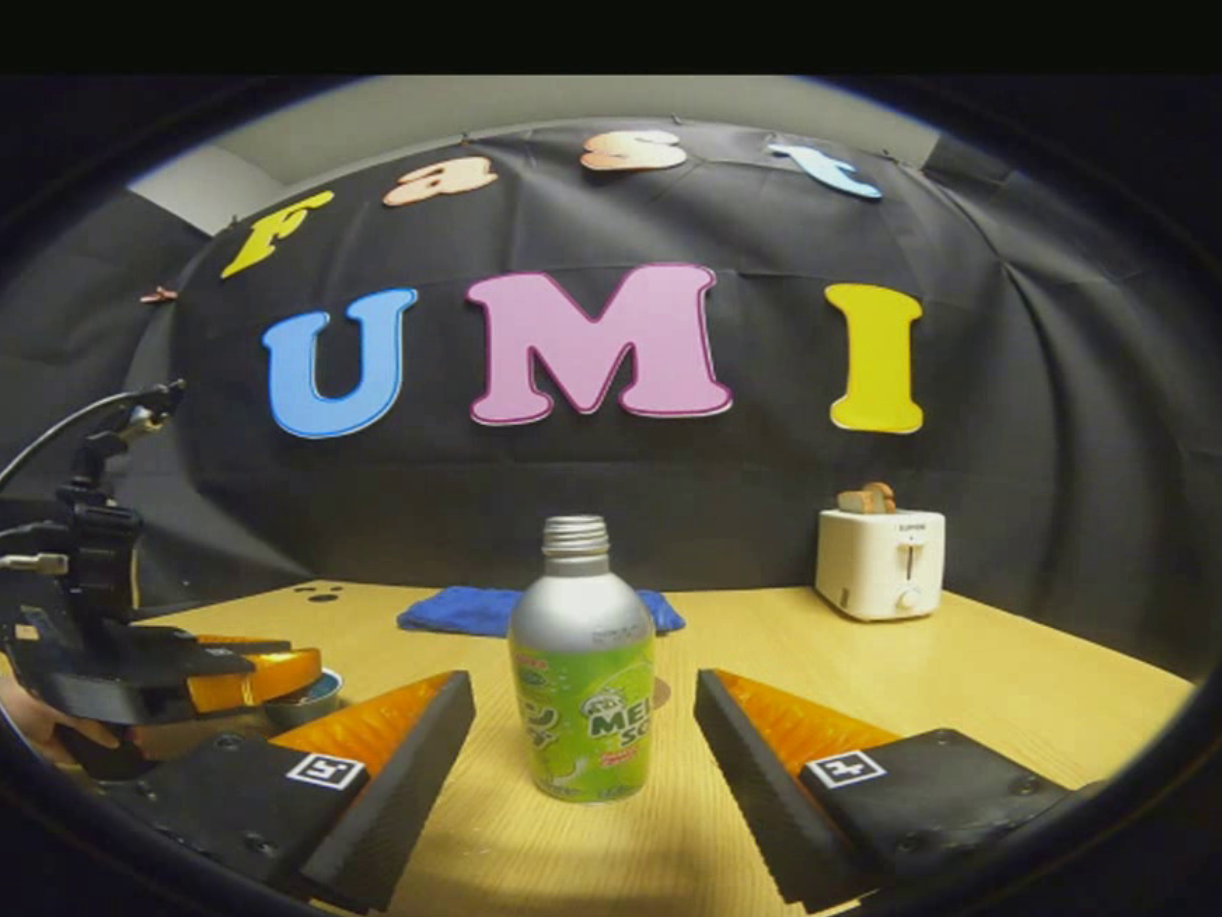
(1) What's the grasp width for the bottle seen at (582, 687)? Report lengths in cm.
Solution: It's about 6.1 centimeters across.
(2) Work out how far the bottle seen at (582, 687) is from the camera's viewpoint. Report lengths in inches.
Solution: That's 6.6 inches.
